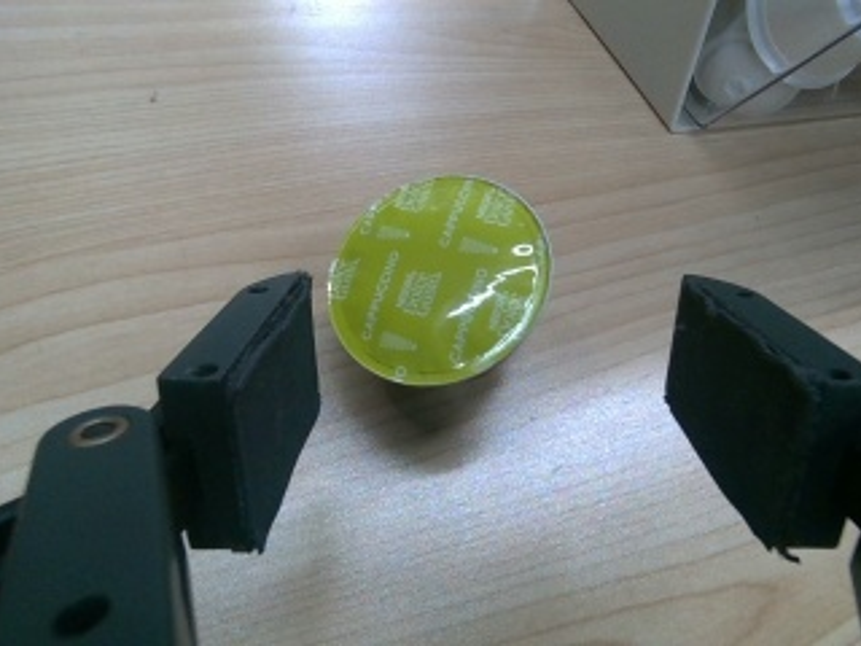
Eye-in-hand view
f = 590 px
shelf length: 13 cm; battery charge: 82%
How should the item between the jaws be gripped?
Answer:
Close the jaws gently around its sides so the foil lid isn't pierced or crushed.
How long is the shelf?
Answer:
13 cm
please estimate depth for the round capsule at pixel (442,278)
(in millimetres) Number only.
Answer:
127
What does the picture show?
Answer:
A gripper's two dark jaws are open on either side of a capsule with a green foil lid on a wooden surface, with a box holding whitish items in the top right corner.
